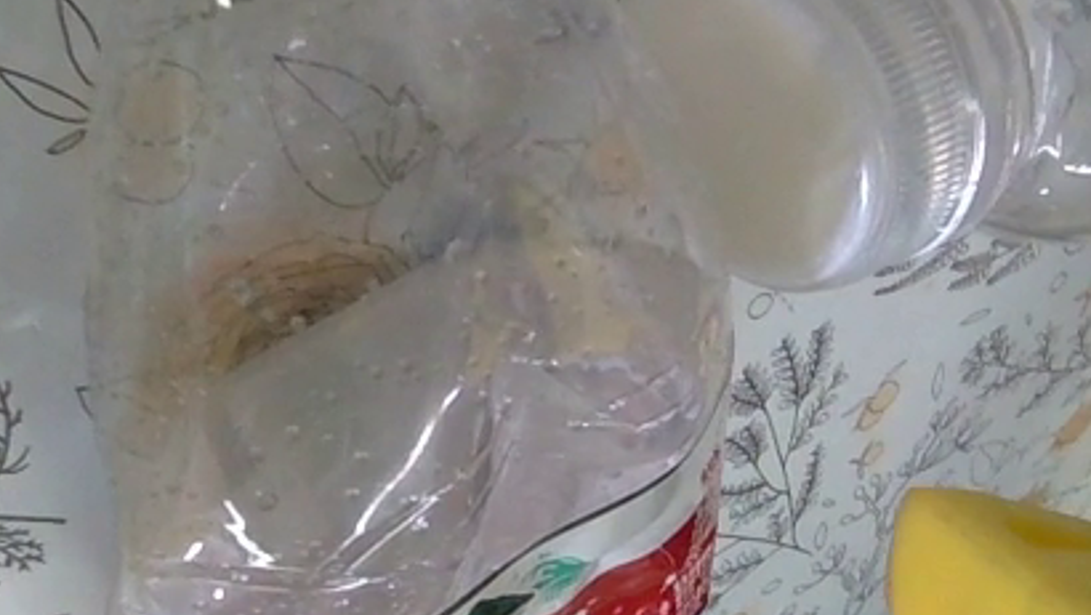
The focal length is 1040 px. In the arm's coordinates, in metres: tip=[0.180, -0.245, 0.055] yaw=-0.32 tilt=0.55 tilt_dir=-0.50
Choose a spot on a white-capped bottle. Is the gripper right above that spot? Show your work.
White-capped bottle: at (836, 105)
Where the gripper would land: (412, 551)
Error right in the image: about 0.046 m
Error up in the image: about 0.033 m
Image right, in the arm's axes = (cos(yaw), sin(yaw)) = (cos(-0.32), sin(-0.32)) = (0.949, -0.315)
Image up, in the arm's axes = (-sin(yaw), cos(yaw)) = (0.315, 0.949)
Move = error right * image right + error up * image up = 0.046 * (0.949, -0.315) + 0.033 * (0.315, 0.949) = (0.054, 0.017) m
Goal = tip + move = (0.180, -0.245) + (0.054, 0.017) = (0.234, -0.228) m
Distance to move = sqrt(0.054^2 + 0.017^2) = 0.057 m
Lined up (within 0.02 m)? 0.057 >= 0.02, so no
